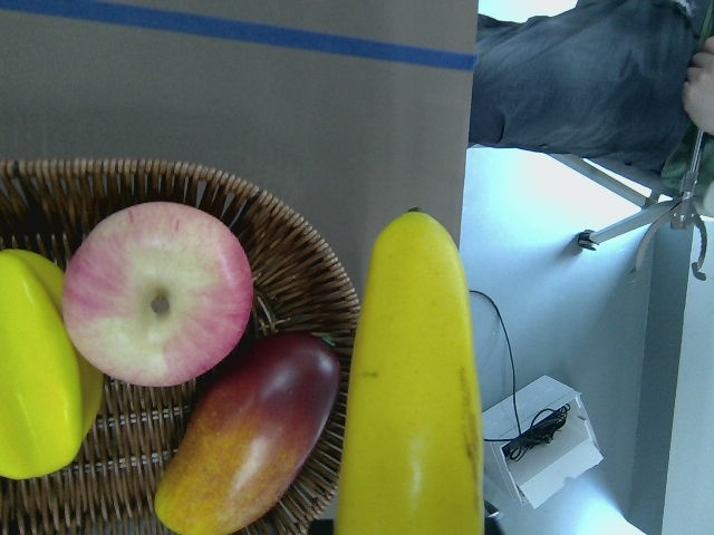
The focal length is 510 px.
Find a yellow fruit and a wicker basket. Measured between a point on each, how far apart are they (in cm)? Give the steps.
Yellow fruit: at (413, 457), depth ≈ 12.4 cm
Wicker basket: at (52, 201), depth ≈ 24.7 cm
Difference in the image plane ≈ 17.7 cm
Depth difference = 24.7 - 12.4 = 12.3 cm
Straight-line distance = √(difference in the image plane² + depth difference²) = √(17.7² + 12.3²) = 21.6 cm
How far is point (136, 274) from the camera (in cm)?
21.4
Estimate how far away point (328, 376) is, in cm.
26.5
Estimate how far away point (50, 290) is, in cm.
22.0
